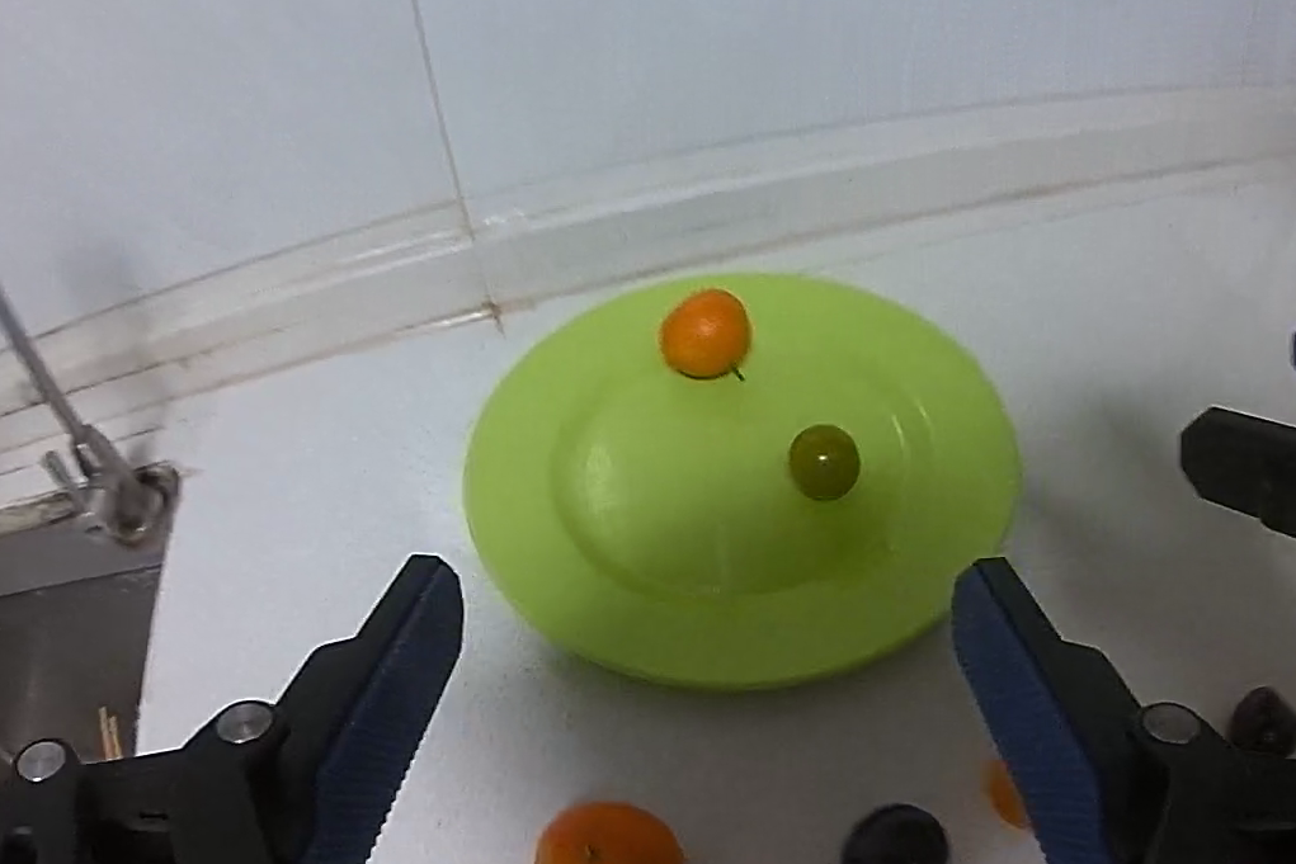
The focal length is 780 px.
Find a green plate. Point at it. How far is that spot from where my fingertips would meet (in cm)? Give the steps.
Where the fingertips would meet: at (705, 565), depth: about 13.1 cm
Green plate: at (635, 506), depth: about 29.9 cm
Forward = object depth - fingertip depth = 29.9 - 13.1 = 16.8 cm
Right of the fingertips: about -2.7 cm
Down from the fingertips: about 2.1 cm
Total distance = sqrt(forward^2 + right^2 + down^2) = sqrt(16.8^2 + (-2.7)^2 + 2.1^2) = 17.1 cm
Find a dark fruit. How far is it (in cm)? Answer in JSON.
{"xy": [895, 850], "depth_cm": 17.5}
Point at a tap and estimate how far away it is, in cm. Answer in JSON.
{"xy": [127, 500], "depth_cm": 31.5}
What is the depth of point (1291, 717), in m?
0.18
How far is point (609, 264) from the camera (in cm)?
41.9
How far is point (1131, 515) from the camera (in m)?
0.28
